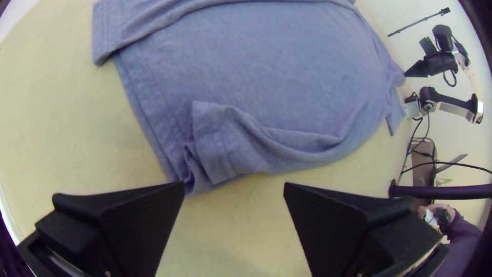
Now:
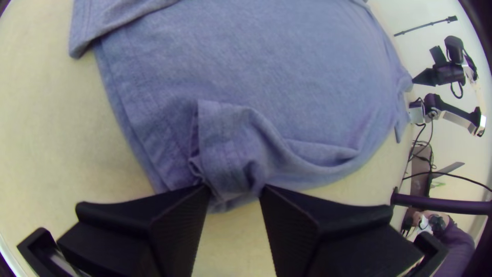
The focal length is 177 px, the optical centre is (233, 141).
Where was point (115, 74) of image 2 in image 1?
[132, 78]
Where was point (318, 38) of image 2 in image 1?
[299, 42]
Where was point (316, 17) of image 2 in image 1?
[299, 24]
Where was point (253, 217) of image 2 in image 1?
[244, 192]
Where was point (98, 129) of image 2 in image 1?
[118, 118]
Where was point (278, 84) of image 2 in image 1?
[261, 83]
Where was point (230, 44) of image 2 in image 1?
[220, 53]
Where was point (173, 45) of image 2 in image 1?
[176, 56]
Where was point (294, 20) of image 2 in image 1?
[276, 28]
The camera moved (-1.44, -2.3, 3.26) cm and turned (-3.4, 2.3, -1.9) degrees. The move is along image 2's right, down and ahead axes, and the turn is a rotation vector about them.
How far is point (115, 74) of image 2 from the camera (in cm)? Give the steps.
In image 1: (132, 78)
Lens distortion: too large to triangulate
Depth by eye ~ 10.0 cm
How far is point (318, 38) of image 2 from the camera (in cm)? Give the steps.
In image 1: (299, 42)
Lens distortion: too large to triangulate
Depth by eye ~ 17.4 cm
